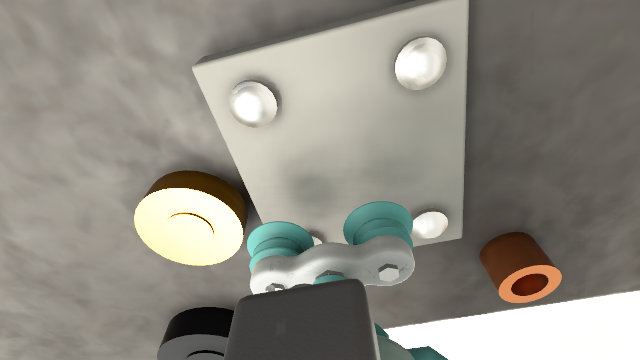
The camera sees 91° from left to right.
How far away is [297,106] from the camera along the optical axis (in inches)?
5.87

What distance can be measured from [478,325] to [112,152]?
6.361ft

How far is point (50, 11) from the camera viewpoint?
14.0 centimetres

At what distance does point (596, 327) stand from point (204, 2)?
2373 mm

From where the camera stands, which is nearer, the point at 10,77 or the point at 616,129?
the point at 10,77

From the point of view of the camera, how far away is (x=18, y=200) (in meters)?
0.199

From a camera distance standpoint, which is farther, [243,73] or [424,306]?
[424,306]

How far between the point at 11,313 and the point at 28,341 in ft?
0.146

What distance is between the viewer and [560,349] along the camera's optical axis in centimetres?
183.4

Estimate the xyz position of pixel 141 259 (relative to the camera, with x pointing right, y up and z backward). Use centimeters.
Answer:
(-13.1, -5.8, -23.2)

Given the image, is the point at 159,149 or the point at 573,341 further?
the point at 573,341

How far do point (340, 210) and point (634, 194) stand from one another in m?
0.196

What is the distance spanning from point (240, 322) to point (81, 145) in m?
0.167

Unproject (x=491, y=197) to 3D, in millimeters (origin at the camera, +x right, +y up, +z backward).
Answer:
(112, -11, -206)

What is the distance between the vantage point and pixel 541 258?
205 mm

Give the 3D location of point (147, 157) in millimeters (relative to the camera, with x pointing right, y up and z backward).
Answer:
(-100, 13, -183)

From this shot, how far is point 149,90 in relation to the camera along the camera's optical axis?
161mm

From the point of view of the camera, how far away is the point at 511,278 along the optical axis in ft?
0.678

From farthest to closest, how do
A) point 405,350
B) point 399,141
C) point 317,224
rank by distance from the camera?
1. point 317,224
2. point 399,141
3. point 405,350

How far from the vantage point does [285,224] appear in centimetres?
14.6

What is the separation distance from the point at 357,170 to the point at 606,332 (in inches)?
93.29

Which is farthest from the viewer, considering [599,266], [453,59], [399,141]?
[599,266]

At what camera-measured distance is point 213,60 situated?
137mm
